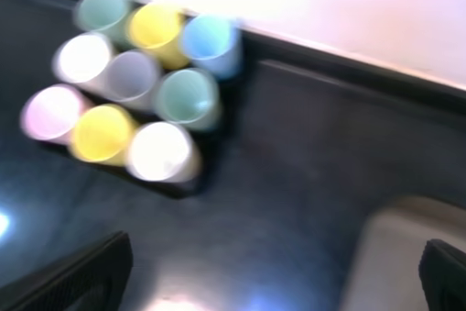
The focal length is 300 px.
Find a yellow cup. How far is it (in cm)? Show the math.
Pixel: (106, 127)
Edges: (93, 161), (113, 105)
Apparent size = sqrt((113 - 93)^2 + (161 - 105)^2) = 59 px
True size: about 7.4 cm
Depth = focal length * true size / apparent size = 300 * 7.4 / 59 = 37.6 cm
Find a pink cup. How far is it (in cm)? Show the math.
Pixel: (55, 107)
Edges: (37, 139), (69, 86)
Apparent size = sqrt((69 - 37)^2 + (139 - 86)^2) = 62 px
True size: about 7.9 cm
Depth = focal length * true size / apparent size = 300 * 7.9 / 62 = 38.2 cm
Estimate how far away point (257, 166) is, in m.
0.435
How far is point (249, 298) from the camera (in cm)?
39.2
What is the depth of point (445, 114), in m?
0.431
